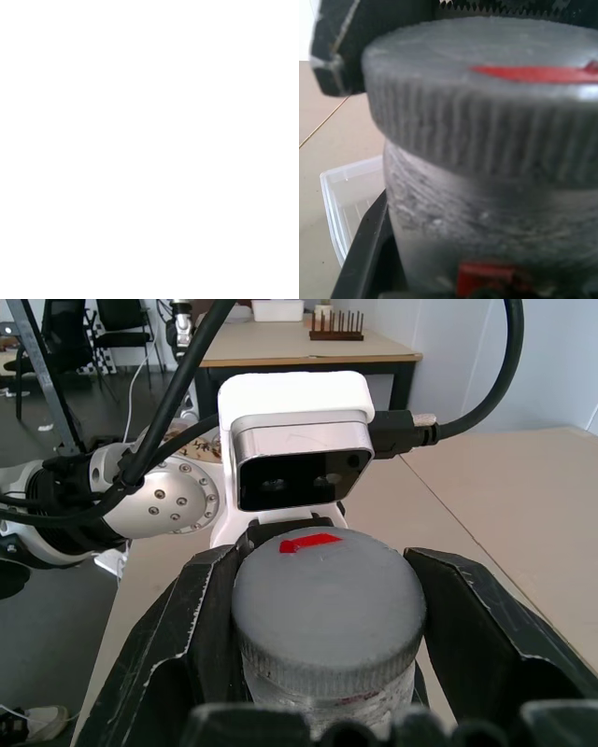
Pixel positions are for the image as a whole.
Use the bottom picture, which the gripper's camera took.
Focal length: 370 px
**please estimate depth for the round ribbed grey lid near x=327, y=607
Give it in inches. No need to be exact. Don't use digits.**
Three inches

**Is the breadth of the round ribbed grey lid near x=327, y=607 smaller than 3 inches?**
Yes

